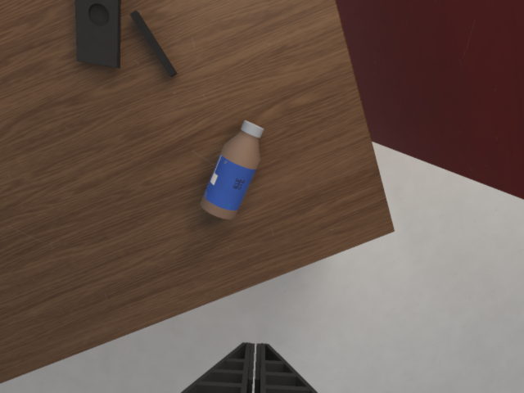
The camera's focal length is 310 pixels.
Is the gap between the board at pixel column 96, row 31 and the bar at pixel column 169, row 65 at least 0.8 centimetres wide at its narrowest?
yep
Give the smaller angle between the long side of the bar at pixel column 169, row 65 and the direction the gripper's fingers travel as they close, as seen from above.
57 deg
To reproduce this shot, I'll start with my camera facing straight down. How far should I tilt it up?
20 deg
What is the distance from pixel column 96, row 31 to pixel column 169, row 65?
9.6 centimetres
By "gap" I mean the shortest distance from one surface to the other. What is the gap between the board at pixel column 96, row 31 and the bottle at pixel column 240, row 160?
17.1 centimetres
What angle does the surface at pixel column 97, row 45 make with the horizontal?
0 deg
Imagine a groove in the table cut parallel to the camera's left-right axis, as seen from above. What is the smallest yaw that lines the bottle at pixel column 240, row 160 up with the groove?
66 deg
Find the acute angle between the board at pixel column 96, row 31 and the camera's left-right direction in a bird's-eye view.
81 deg
